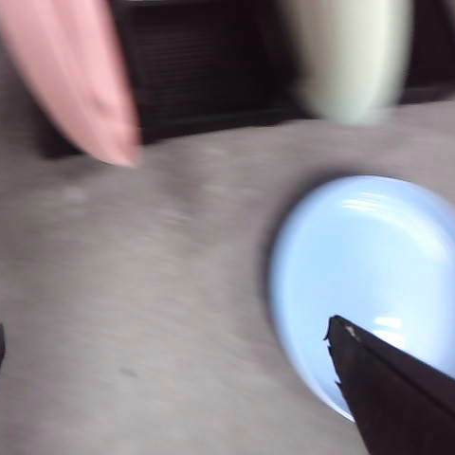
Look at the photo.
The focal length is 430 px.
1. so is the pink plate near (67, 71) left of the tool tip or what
Yep
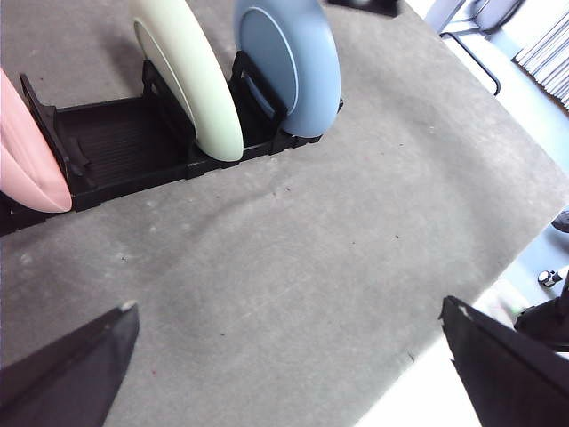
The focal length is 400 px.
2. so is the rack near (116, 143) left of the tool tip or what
Yep
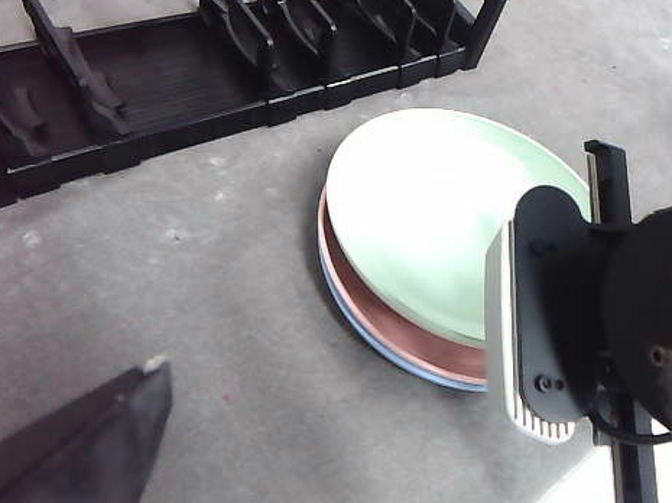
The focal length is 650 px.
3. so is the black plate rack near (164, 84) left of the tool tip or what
Yep
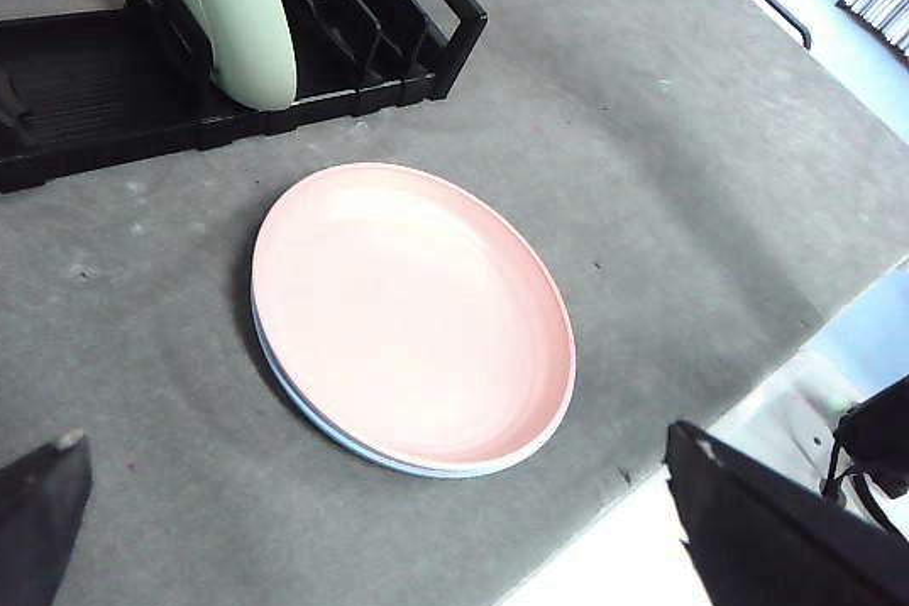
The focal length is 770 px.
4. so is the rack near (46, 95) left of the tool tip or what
Yep
